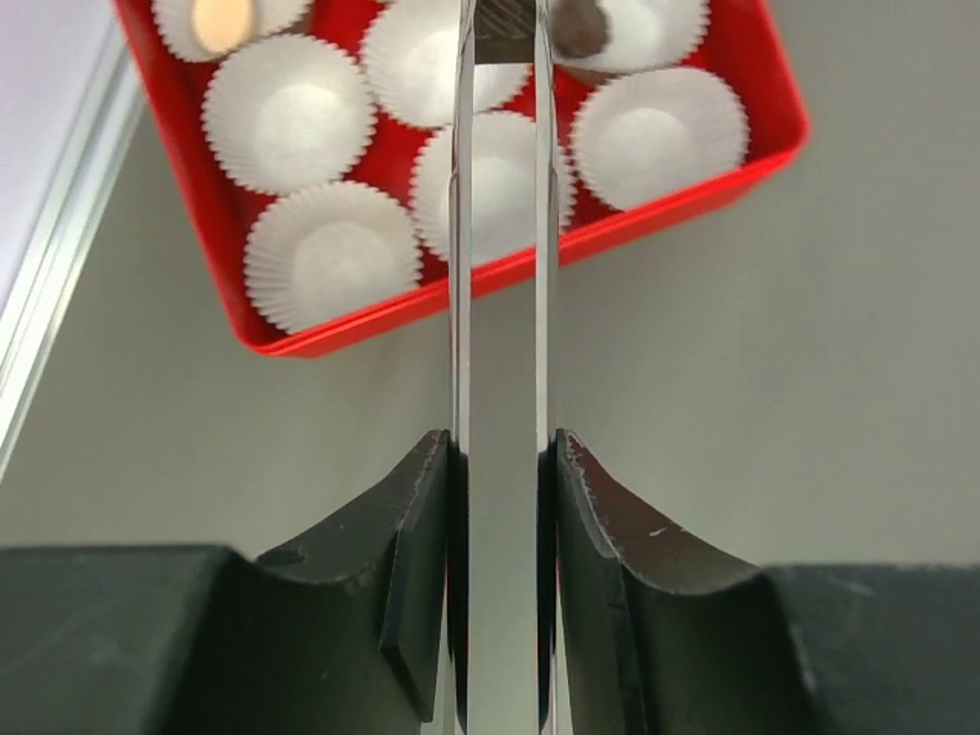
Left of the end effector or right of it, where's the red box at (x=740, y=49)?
right
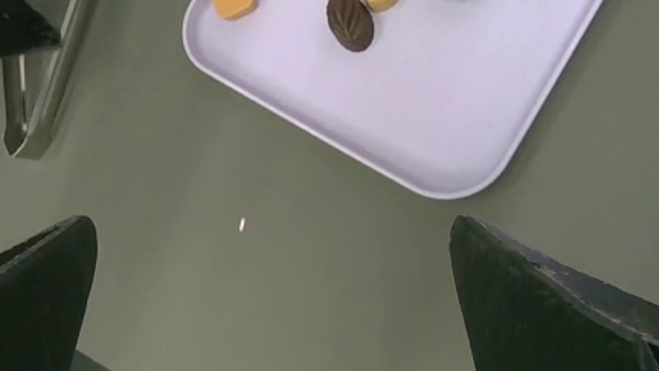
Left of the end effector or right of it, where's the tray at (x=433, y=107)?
right
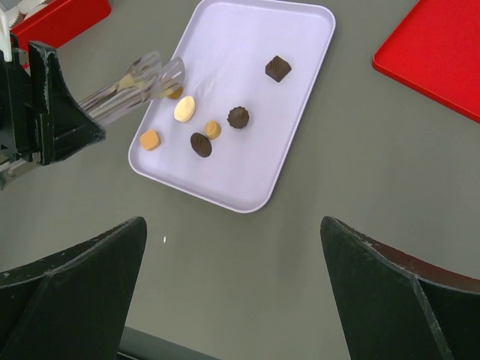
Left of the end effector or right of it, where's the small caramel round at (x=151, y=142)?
left
